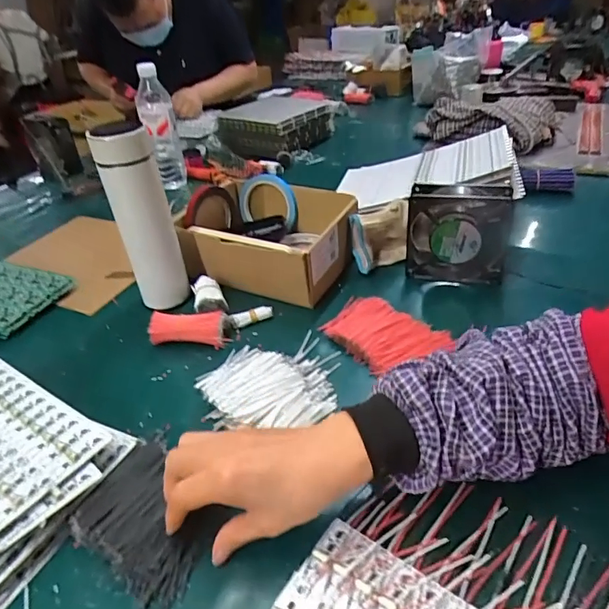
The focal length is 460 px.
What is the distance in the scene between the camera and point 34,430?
40.2 cm

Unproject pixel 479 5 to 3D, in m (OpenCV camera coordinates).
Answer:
(0.799, -1.366, 2.109)

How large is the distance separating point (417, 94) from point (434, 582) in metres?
1.424

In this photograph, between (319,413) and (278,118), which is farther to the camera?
(278,118)

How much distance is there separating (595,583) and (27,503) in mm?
402

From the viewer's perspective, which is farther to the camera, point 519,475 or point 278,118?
point 278,118

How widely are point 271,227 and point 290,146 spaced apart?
1.527 ft

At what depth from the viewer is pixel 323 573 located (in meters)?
0.321

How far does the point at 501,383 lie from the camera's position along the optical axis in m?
0.317

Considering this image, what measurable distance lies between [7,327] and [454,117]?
90.5cm

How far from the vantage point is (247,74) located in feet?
5.221

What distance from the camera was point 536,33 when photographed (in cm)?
205.3

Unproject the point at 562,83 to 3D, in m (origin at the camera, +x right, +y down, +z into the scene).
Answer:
(0.741, -0.635, 1.325)

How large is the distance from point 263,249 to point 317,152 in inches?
25.36

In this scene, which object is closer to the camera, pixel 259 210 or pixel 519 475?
pixel 519 475

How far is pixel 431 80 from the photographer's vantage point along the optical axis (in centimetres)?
136.5

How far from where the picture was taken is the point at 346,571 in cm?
31.8

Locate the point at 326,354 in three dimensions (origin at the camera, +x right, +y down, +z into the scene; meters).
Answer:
(0.025, 0.056, 0.514)

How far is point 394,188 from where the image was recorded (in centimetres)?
94.0

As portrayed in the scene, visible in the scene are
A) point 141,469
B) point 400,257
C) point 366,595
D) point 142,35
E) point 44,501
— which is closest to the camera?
point 366,595

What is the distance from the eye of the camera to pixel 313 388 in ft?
1.545

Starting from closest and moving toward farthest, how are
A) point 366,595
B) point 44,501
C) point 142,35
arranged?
point 366,595, point 44,501, point 142,35

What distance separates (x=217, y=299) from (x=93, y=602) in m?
0.340
